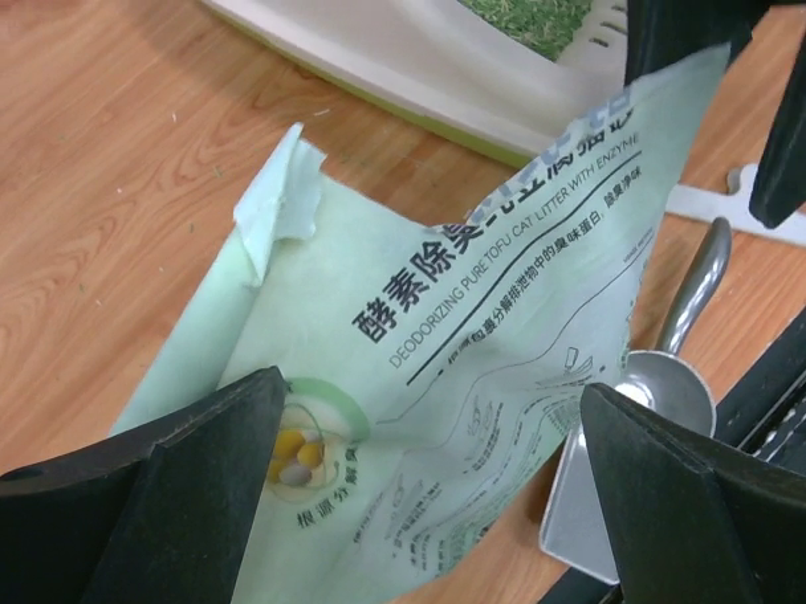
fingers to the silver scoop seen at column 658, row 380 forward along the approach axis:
102 mm
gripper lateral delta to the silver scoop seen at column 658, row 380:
right by 141 mm
